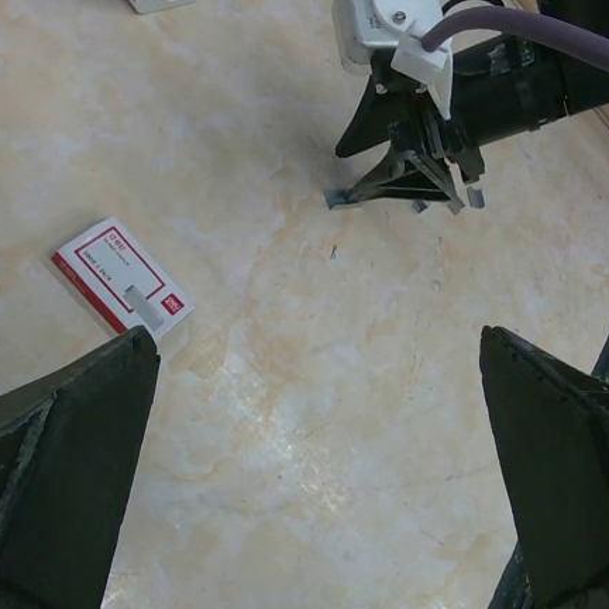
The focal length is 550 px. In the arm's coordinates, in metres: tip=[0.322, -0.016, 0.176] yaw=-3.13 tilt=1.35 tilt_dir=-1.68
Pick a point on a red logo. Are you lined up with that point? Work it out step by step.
Red logo: pixel (172, 305)
Spot straight below the gripper: (175, 434)
Offset right in the picture: about -0.012 m
Offset up in the picture: about 0.065 m
Picture right, in the arm's axes = (cos(yaw), sin(yaw)) = (cos(-3.13), sin(-3.13)) = (-1.000, -0.012)
Picture up, in the arm's axes = (-sin(yaw), cos(yaw)) = (0.012, -1.000)
Move = offset right * picture right + offset up * picture up = -0.012 * (-1.000, -0.012) + 0.065 * (0.012, -1.000) = (0.013, -0.065) m
Target = tip + move = (0.322, -0.016) + (0.013, -0.065) = (0.335, -0.081) m
Distance to move = sqrt(0.013^2 + (-0.065)^2) = 0.066 m
Lined up (within 0.02 m)? 0.066 >= 0.02, so no
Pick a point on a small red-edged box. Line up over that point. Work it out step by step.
Small red-edged box: pixel (106, 264)
Spot straight below the gripper: (175, 434)
Offset right in the picture: about -0.050 m
Offset up in the picture: about 0.080 m
Picture right, in the arm's axes = (cos(yaw), sin(yaw)) = (cos(-3.13), sin(-3.13)) = (-1.000, -0.012)
Picture up, in the arm's axes = (-sin(yaw), cos(yaw)) = (0.012, -1.000)
Move = offset right * picture right + offset up * picture up = -0.050 * (-1.000, -0.012) + 0.080 * (0.012, -1.000) = (0.051, -0.079) m
Target = tip + move = (0.322, -0.016) + (0.051, -0.079) = (0.373, -0.095) m
Distance to move = sqrt(0.051^2 + (-0.079)^2) = 0.094 m
Lined up before the move (within 0.02 m)? 0.094 >= 0.02, so no
